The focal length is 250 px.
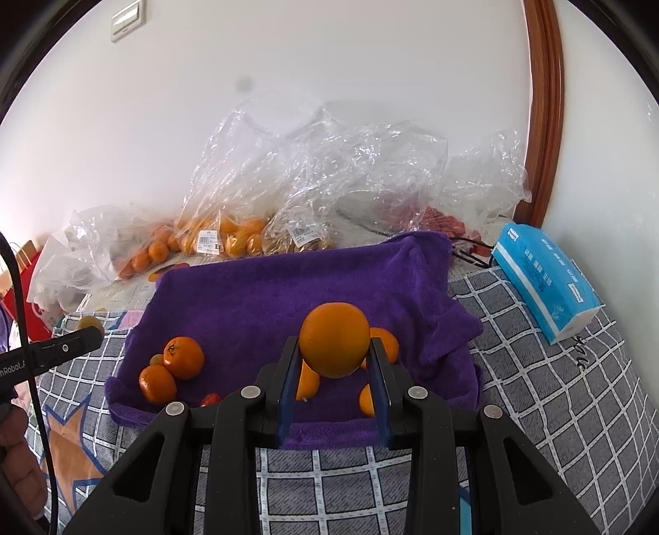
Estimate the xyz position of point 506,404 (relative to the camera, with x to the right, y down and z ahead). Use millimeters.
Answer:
(150, 108, 163)

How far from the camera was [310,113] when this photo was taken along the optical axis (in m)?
0.347

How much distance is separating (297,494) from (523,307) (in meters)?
0.295

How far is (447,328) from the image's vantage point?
0.665 feet

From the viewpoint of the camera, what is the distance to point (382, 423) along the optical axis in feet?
0.234

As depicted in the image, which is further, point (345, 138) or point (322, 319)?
point (345, 138)

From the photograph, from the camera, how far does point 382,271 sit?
0.993ft

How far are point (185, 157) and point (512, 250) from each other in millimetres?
541

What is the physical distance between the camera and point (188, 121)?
32.5 cm

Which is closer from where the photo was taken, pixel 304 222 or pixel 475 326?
pixel 475 326

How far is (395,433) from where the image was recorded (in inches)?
2.49

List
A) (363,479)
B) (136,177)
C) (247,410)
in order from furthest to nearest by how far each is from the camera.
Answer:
(136,177) → (363,479) → (247,410)

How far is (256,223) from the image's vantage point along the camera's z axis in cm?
37.8

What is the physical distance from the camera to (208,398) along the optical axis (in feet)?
0.587

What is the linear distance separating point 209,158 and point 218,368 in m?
0.293

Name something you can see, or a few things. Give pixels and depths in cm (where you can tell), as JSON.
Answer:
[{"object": "blue tissue pack", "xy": [544, 280], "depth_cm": 21.1}, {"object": "small red fruit", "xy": [211, 399]}, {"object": "large orange", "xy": [335, 340], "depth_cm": 10.1}]

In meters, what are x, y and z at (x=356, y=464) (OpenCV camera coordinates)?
(0.018, 0.142, 0.159)

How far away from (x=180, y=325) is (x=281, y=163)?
0.880 feet
